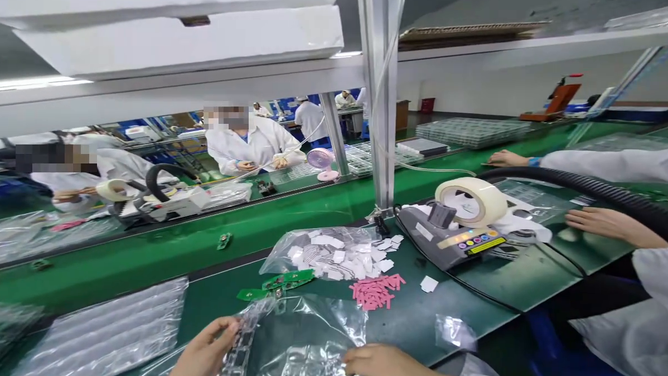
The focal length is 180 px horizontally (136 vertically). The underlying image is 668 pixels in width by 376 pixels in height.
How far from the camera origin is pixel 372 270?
0.388m

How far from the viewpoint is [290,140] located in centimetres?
119.0

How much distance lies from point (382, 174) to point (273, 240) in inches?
18.12

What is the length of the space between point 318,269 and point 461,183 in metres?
0.394

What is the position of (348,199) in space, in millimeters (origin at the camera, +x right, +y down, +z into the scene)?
(74, 79, 890)

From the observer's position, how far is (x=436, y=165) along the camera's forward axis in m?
1.161

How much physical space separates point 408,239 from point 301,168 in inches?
32.37

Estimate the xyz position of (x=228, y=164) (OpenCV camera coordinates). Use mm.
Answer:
(-632, -188, 1146)

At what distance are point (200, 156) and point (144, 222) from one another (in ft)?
14.602

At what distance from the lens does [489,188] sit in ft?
0.896

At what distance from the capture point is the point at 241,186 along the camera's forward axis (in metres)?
0.946

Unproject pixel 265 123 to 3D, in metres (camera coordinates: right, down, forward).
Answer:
(-0.393, -0.495, 1.084)

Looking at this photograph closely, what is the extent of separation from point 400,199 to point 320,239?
1.332 meters

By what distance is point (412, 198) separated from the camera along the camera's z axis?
155.6cm

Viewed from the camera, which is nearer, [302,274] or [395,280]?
[395,280]

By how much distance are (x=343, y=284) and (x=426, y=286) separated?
176 mm

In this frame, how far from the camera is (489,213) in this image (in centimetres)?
26.8

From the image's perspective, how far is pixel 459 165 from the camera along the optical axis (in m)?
1.078

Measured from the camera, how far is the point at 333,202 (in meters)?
0.901
